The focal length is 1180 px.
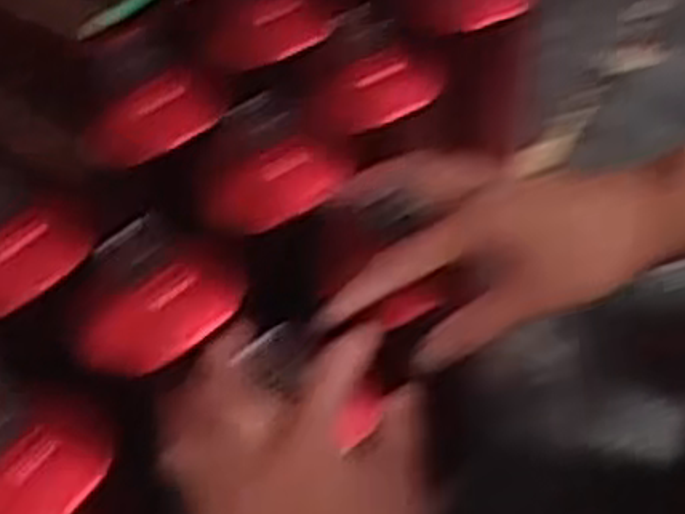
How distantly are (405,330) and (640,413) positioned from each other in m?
0.22

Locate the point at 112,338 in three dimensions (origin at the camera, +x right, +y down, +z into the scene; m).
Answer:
(-0.112, 0.040, 0.575)

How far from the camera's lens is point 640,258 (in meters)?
0.50

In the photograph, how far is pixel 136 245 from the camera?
0.57 meters

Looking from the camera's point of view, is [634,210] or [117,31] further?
[117,31]

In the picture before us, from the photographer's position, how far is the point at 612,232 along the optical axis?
0.50m

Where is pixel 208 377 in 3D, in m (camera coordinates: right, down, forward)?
(-0.060, 0.054, 0.528)

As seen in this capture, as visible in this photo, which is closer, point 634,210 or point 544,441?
point 634,210

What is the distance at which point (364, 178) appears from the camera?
58.1cm

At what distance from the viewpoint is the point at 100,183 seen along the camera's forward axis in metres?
0.64

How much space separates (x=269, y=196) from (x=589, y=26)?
44.0 centimetres

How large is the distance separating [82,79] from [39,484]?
73.5cm

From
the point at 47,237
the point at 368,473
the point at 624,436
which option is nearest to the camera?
the point at 368,473

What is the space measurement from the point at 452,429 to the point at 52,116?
71.4cm

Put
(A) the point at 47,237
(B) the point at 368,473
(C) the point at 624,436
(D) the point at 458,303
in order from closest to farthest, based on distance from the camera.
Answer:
1. (B) the point at 368,473
2. (D) the point at 458,303
3. (A) the point at 47,237
4. (C) the point at 624,436

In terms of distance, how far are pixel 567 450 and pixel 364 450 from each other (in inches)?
9.30

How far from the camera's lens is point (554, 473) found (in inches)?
27.10

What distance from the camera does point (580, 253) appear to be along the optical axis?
19.79 inches

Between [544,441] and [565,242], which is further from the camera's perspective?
[544,441]

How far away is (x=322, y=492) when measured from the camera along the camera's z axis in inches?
18.32

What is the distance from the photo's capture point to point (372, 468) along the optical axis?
1.584 ft

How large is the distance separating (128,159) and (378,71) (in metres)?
0.16

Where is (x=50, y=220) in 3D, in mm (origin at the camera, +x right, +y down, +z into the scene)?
(-150, -19, 604)
